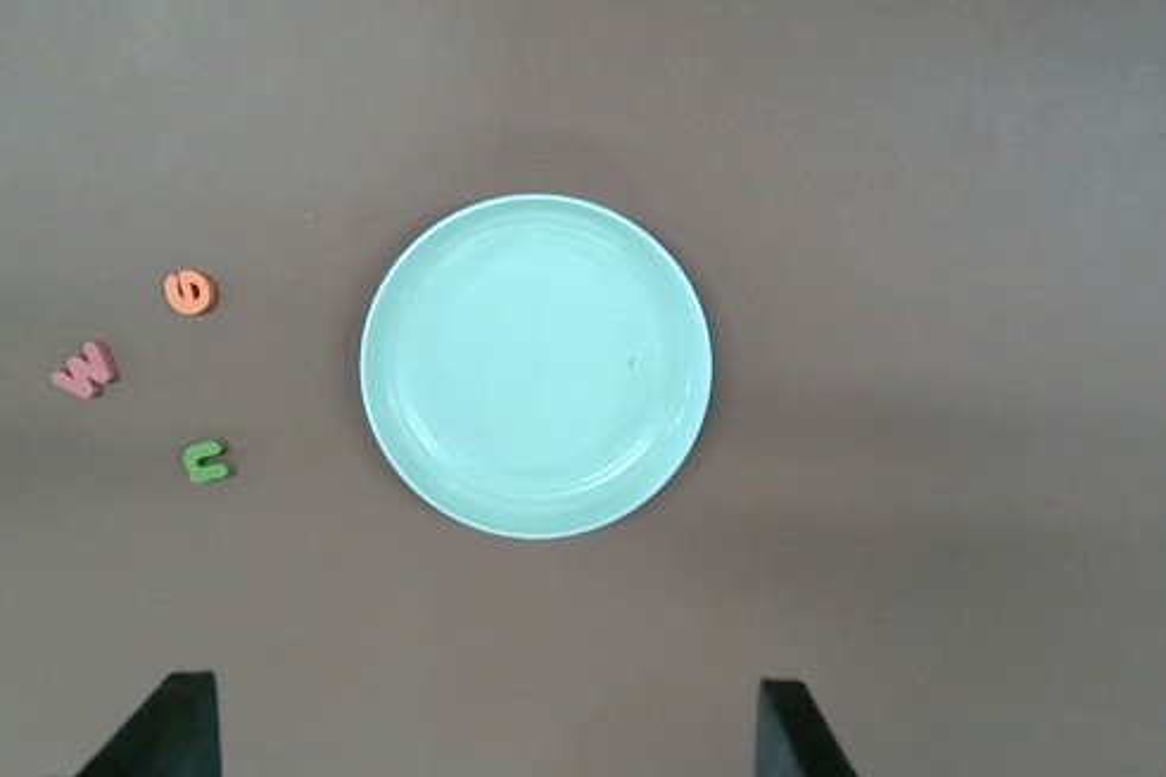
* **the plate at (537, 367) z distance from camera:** 0.542 m.
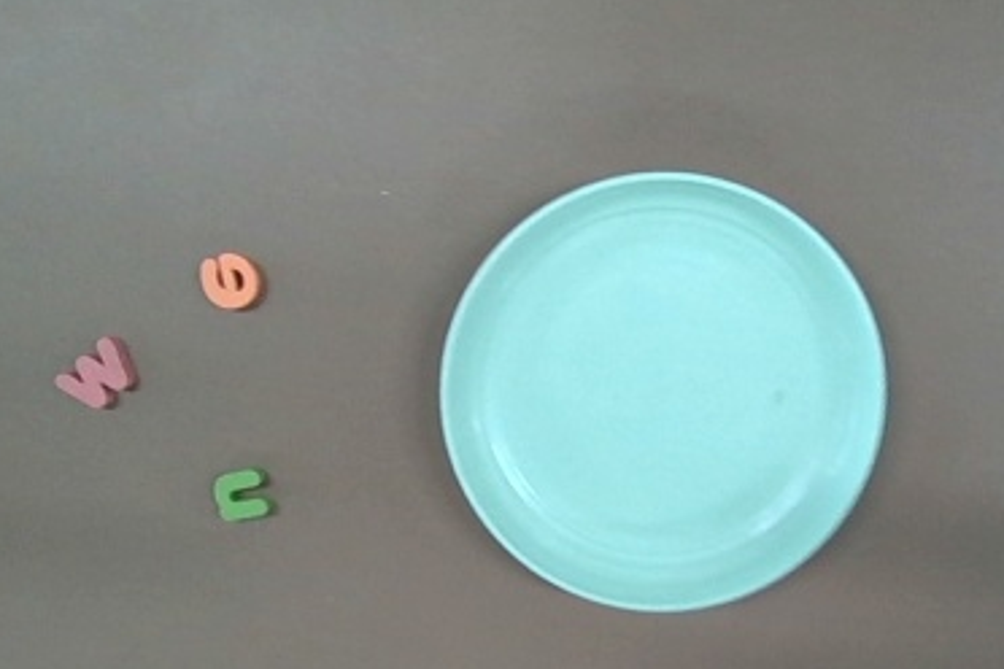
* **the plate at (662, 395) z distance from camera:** 0.490 m.
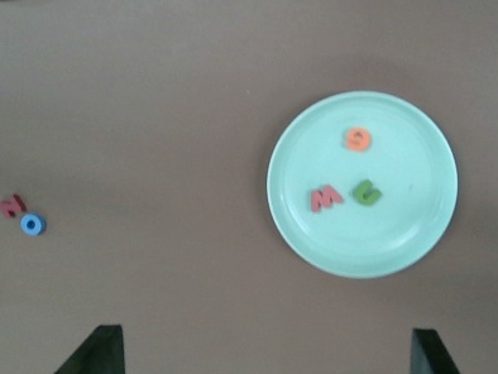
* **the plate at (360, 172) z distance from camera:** 0.532 m.
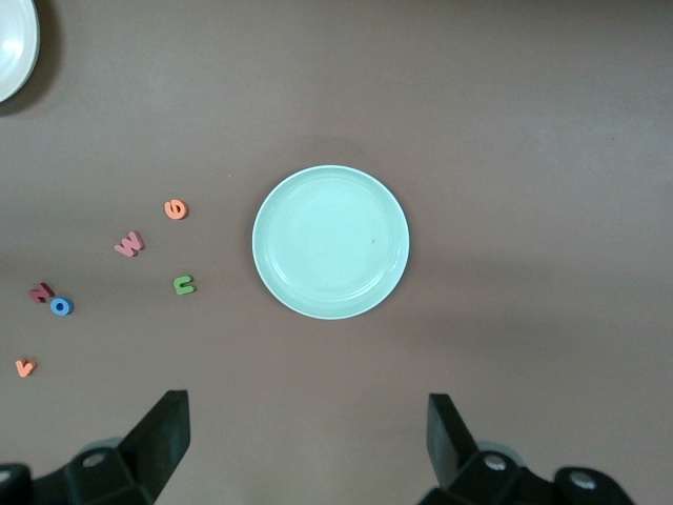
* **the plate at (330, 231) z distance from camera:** 0.534 m.
